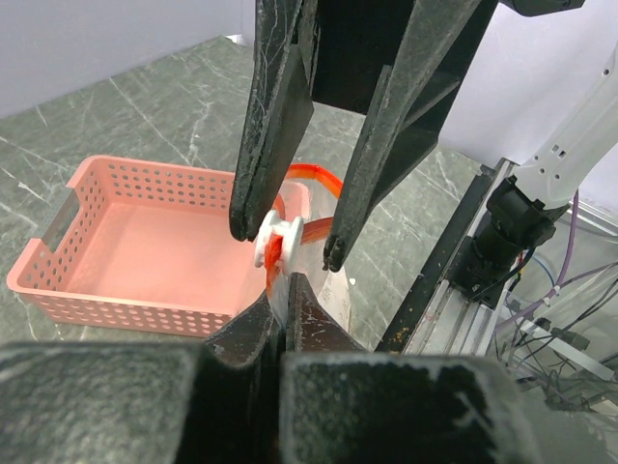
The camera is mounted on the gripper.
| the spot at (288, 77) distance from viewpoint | 91 mm |
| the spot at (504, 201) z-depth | 497 mm |
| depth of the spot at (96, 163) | 489 mm |
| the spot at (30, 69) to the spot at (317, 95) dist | 711 mm |
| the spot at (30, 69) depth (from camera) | 628 mm |
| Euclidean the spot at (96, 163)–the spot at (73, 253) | 120 mm |
